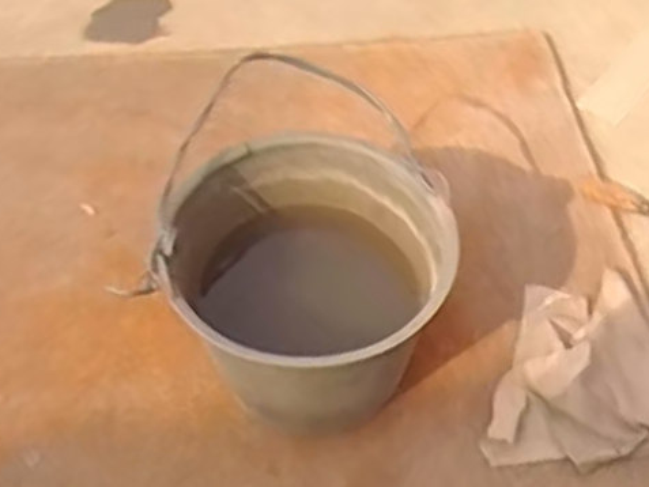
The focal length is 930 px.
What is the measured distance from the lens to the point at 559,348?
1.011 meters

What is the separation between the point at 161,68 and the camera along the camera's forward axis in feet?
4.563

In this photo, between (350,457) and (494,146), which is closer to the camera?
(350,457)

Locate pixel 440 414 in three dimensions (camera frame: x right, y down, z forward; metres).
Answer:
(0.128, 0.188, 1.017)

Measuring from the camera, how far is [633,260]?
3.765 ft

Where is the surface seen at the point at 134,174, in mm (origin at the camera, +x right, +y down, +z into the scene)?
(-259, -94, 1272)

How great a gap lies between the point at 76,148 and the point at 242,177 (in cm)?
38.8

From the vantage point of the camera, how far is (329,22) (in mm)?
1450

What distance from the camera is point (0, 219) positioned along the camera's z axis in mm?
1233

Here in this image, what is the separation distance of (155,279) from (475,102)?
0.641 metres

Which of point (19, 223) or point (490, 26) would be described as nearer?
point (19, 223)

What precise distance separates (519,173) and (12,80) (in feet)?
2.410

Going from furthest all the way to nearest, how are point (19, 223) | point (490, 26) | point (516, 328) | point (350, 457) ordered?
point (490, 26) → point (19, 223) → point (516, 328) → point (350, 457)

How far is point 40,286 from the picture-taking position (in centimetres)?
114.8

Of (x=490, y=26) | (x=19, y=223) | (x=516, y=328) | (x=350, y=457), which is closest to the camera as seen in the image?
(x=350, y=457)

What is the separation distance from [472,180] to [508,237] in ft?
0.339

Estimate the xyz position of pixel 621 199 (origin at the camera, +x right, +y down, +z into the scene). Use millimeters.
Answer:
(392, -59, 1212)

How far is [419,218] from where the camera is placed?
98.5cm

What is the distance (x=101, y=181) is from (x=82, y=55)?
0.240 m

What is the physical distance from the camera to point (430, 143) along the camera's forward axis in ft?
4.149

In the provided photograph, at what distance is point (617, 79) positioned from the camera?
137.6 cm

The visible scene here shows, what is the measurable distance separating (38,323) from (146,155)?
0.298 metres

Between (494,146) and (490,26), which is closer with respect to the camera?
(494,146)
